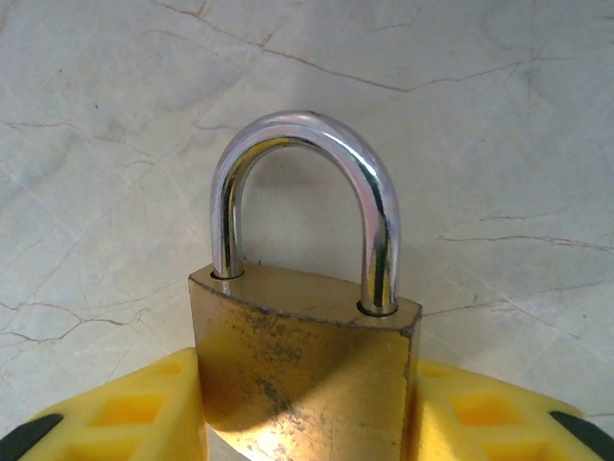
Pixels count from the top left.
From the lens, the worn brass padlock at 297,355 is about 0.070 meters away.
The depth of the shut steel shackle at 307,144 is 0.065 meters.
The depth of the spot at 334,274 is 0.086 meters.
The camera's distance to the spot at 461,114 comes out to 0.074 meters.
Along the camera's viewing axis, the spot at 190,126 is 0.082 meters out.
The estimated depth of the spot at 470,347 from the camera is 0.087 meters.
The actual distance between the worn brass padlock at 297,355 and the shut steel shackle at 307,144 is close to 0.038 meters.
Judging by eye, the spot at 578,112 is 0.072 meters from the camera.
